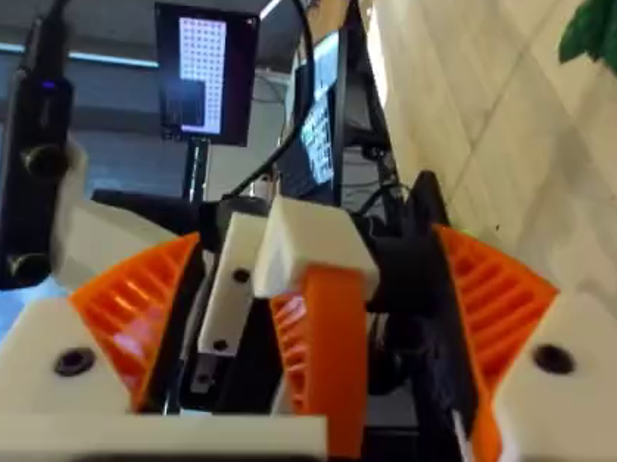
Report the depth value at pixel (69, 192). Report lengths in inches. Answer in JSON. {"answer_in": 11.2}
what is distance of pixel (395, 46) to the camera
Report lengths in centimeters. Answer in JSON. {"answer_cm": 62.5}
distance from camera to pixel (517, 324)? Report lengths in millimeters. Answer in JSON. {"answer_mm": 160}
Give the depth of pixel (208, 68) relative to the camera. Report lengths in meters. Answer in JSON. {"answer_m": 1.963}
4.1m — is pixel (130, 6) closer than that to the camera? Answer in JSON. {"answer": true}
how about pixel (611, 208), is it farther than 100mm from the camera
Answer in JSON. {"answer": true}
